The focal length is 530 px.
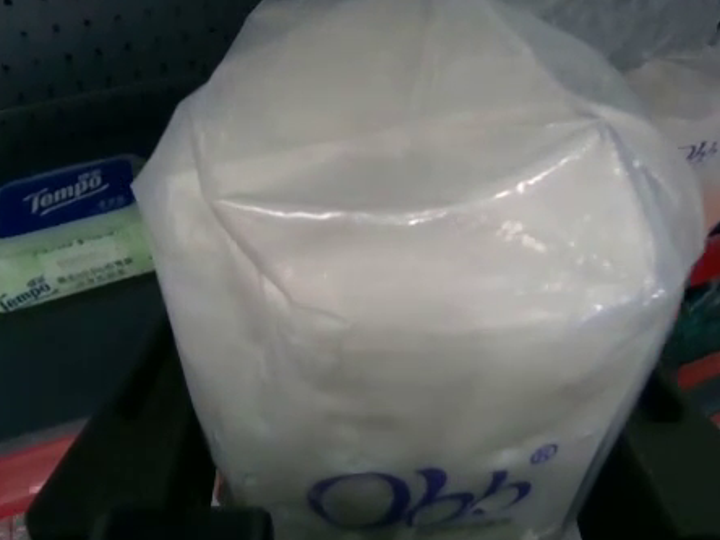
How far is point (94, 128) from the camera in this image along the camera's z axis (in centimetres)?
50.6

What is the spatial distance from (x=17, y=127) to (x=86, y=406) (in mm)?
299

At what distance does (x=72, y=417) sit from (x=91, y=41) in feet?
1.04

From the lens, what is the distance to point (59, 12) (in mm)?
424

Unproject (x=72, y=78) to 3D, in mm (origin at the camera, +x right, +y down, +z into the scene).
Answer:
(-256, -170, 465)

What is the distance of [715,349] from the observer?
89.6 centimetres

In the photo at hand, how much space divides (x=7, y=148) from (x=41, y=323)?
21.9cm

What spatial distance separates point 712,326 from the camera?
873mm

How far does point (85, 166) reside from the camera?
40.3 cm

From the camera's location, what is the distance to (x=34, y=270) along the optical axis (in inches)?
13.85

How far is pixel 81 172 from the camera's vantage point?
39.4cm

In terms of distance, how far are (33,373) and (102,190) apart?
0.14 metres

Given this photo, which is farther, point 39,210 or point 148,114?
point 148,114

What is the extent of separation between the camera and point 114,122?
50.7cm

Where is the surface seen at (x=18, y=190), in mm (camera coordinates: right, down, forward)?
(-253, -59, 384)

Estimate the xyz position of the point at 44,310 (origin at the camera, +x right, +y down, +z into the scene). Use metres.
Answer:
(-0.230, 0.030, 0.378)

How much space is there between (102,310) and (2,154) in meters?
0.23

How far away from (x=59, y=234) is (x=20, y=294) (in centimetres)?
5.0

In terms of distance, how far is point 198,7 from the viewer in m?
0.46
